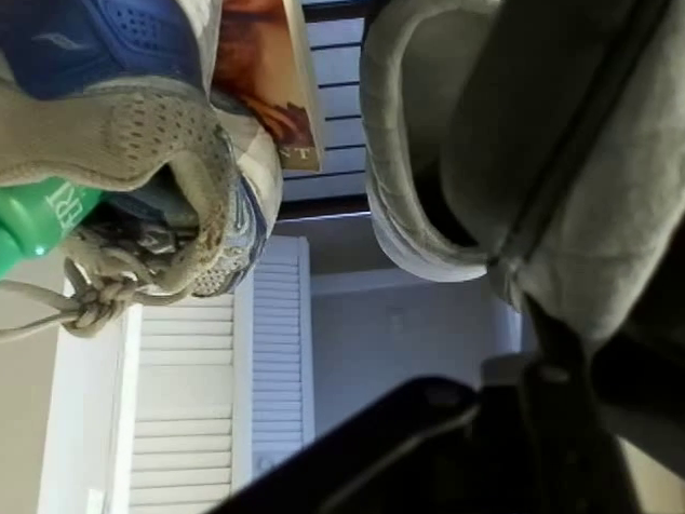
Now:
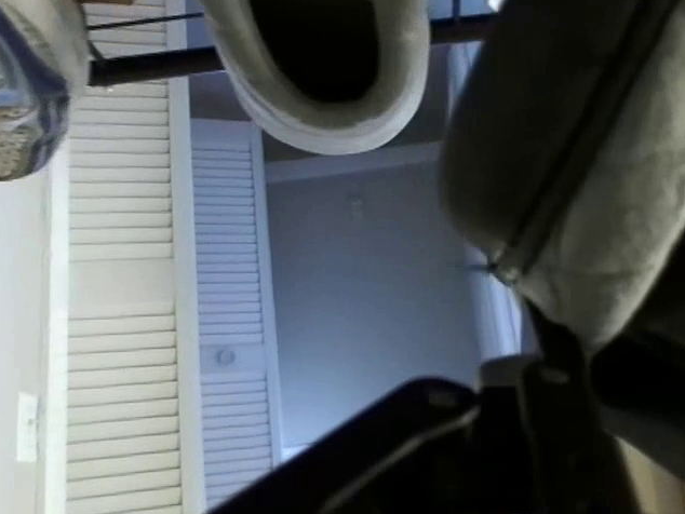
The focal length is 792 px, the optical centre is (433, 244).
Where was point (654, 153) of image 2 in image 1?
moved
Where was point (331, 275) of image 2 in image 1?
[370, 387]
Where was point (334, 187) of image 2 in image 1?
[376, 301]
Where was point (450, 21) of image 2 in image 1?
hidden
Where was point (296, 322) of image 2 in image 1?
hidden
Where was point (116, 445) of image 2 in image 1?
out of view
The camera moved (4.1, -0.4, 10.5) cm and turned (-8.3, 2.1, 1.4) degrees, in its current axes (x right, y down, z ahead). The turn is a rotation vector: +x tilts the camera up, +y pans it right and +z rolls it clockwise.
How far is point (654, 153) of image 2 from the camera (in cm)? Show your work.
In image 1: it moved, so can't triangulate
Depth by eye: about 11.8 cm
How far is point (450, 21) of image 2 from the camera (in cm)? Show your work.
In image 1: hidden, so can't triangulate
Depth by eye: about 41.1 cm
